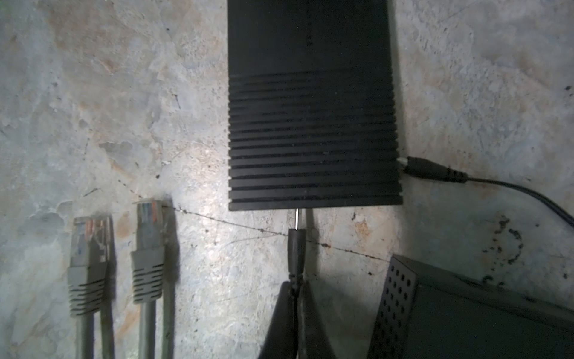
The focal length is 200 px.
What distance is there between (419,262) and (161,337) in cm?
13.3

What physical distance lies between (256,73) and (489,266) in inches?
5.35

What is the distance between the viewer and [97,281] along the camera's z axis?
0.330ft

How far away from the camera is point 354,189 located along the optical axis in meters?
0.077

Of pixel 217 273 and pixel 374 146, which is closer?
pixel 374 146

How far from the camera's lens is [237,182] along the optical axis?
3.10 inches

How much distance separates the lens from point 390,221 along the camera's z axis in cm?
10.0

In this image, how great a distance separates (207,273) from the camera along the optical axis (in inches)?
4.05

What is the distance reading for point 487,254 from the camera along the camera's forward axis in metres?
0.097

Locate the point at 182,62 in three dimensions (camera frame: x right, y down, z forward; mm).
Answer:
(-62, -59, 111)

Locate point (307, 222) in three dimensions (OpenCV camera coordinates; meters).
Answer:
(0.006, 0.022, 0.102)

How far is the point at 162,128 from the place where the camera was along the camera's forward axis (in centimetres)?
10.9

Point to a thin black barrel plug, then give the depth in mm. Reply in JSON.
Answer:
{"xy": [297, 248], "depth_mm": 92}

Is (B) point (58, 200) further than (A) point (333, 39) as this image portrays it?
Yes

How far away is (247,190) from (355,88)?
57mm

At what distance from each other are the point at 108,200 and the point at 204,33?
3.93 inches

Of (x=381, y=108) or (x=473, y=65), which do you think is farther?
(x=473, y=65)

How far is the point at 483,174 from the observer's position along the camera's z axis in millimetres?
99

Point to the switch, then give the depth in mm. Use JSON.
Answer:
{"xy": [310, 124], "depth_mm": 81}

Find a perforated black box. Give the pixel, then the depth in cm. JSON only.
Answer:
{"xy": [465, 310], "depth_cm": 7.2}
